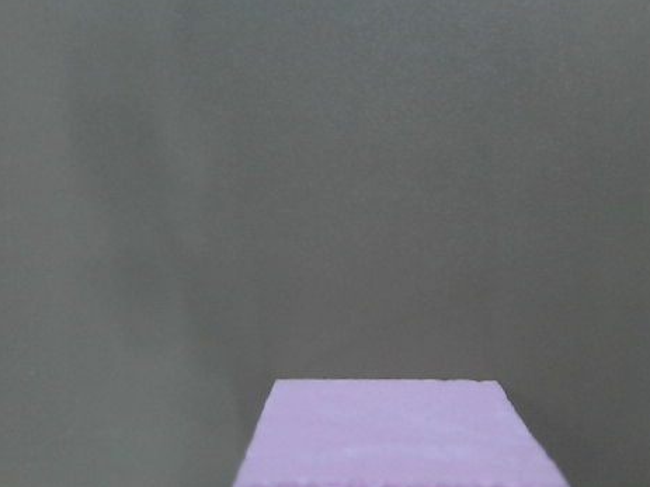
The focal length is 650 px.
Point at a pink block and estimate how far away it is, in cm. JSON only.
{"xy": [336, 441], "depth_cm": 13.4}
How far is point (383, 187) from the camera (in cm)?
18.2
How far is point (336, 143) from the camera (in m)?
0.18
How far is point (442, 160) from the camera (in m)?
0.18
